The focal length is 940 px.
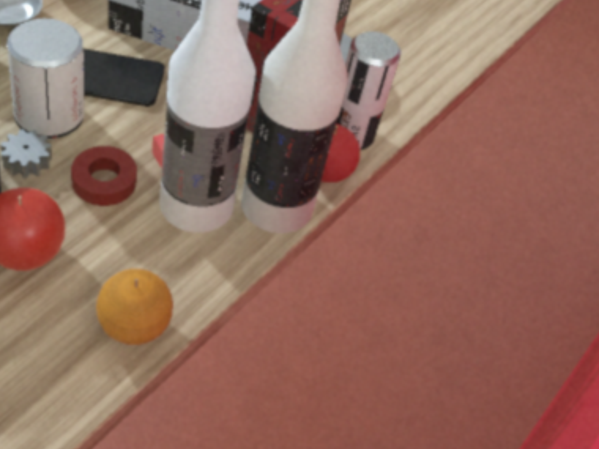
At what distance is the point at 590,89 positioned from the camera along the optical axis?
265.3cm

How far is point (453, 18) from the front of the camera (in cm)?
122.8

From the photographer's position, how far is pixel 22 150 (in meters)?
0.943

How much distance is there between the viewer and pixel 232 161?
2.873 feet

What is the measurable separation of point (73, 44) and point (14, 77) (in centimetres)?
6.8

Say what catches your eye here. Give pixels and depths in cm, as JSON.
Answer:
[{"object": "can", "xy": [368, 84], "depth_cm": 96.2}, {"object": "bottle", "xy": [207, 106], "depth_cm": 80.3}]

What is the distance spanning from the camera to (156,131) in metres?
1.016

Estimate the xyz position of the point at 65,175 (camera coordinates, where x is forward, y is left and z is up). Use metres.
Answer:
(0.957, 0.241, 0.050)

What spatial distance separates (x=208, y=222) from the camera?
3.053ft

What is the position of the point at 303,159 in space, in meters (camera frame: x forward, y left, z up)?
(0.872, -0.004, 0.060)

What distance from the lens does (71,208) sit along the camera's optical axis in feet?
3.057

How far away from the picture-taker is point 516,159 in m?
2.425
